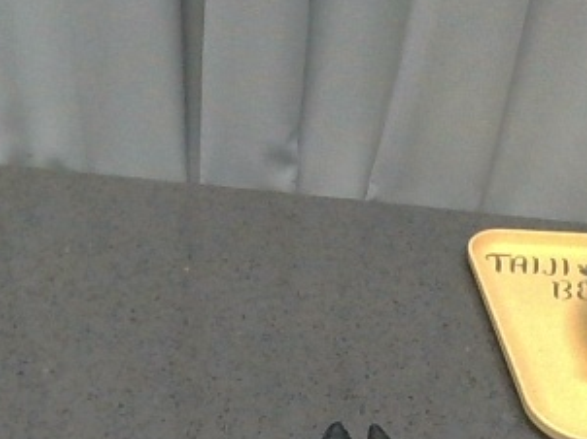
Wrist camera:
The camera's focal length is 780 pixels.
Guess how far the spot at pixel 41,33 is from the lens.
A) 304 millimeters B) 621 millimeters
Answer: B
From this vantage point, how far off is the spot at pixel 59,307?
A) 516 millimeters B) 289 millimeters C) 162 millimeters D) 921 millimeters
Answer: A
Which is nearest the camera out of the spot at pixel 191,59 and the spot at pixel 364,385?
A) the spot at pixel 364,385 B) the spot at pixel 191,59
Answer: A
